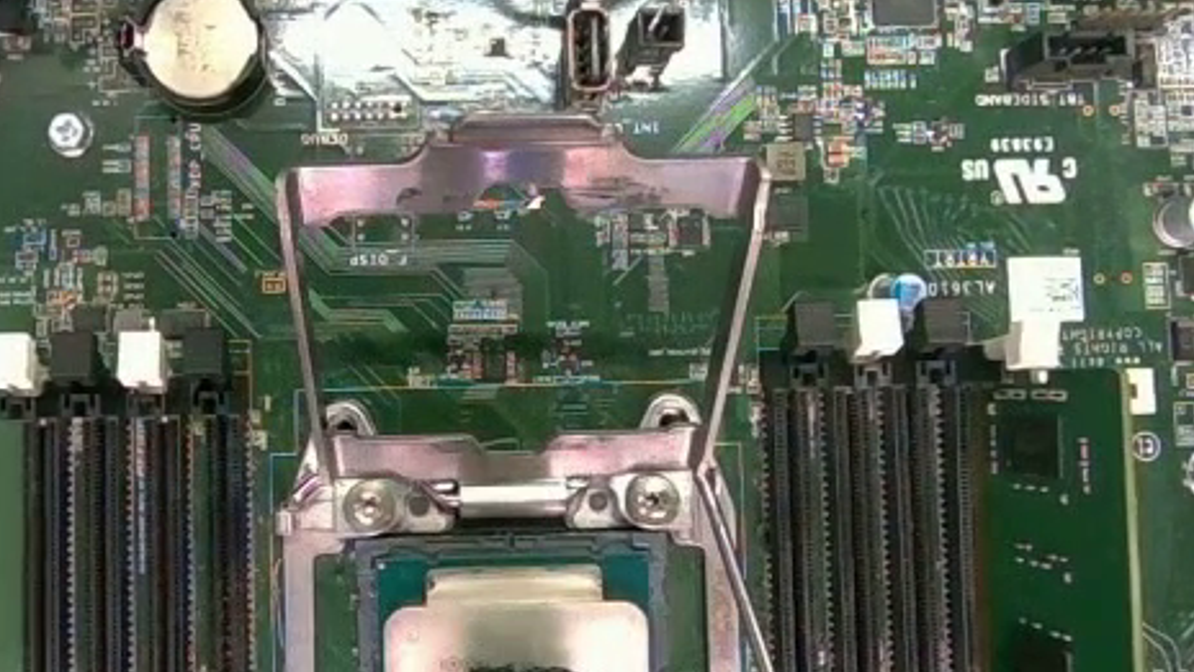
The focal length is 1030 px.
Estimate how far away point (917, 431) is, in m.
0.170
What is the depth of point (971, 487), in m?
0.168
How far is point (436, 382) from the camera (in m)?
0.174
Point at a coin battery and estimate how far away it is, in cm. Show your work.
Pixel: (204, 42)
Edges: (152, 89), (255, 12)
Apparent size = sqrt((255 - 152)**2 + (89 - 12)**2) = 129 px
Physical size ~ 2.2 cm
Distance from the camera = focal length * physical size / apparent size = 1030 * 2.2 / 129 = 17.6 cm
